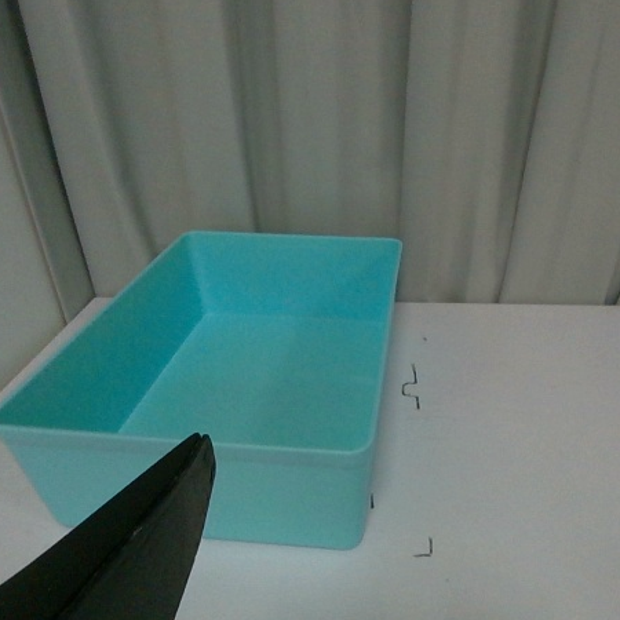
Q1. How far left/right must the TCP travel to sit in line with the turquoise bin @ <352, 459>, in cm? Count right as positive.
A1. -2.3

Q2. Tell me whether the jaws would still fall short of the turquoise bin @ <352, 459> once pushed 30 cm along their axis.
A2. No

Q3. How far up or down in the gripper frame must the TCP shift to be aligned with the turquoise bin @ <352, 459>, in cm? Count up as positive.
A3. -15.1

